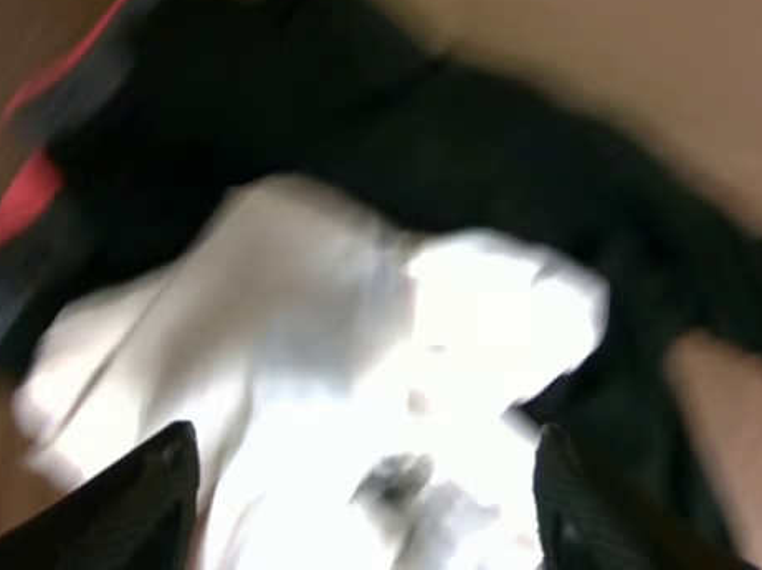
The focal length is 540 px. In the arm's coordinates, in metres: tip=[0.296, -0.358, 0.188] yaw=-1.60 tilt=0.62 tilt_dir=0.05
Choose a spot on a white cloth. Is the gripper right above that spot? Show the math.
White cloth: at (344, 347)
Where the gripper would land: (386, 407)
Gap right in the image ≈ -0.020 m
Gap up in the image ≈ 0.028 m
Image right, in the arm's axes = (cos(yaw), sin(yaw)) = (cos(-1.60), sin(-1.60)) = (-0.029, -1.000)
Image up, in the arm's axes = (-sin(yaw), cos(yaw)) = (1.000, -0.029)
Move = gap right * image right + gap up * image up = -0.020 * (-0.029, -1.000) + 0.028 * (1.000, -0.029) = (0.029, 0.019) m
Goal = tip + move = (0.296, -0.358) + (0.029, 0.019) = (0.325, -0.339) m
Distance to move = sqrt(0.029^2 + 0.019^2) = 0.035 m
Lined up (within 0.02 m)? 0.035 >= 0.02, so no
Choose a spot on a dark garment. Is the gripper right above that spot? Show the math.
Dark garment: at (223, 91)
Where the gripper would land: (386, 407)
Gap right in the image ≈ -0.094 m
Gap up in the image ≈ 0.175 m
Image right, in the arm's axes = (cos(yaw), sin(yaw)) = (cos(-1.60), sin(-1.60)) = (-0.029, -1.000)
Image up, in the arm's axes = (-sin(yaw), cos(yaw)) = (1.000, -0.029)
Move = gap right * image right + gap up * image up = -0.094 * (-0.029, -1.000) + 0.175 * (1.000, -0.029) = (0.178, 0.089) m
Goal = tip + move = (0.296, -0.358) + (0.178, 0.089) = (0.474, -0.269) m
Distance to move = sqrt(0.178^2 + 0.089^2) = 0.199 m
Lined up (within 0.02 m)? 0.199 >= 0.02, so no
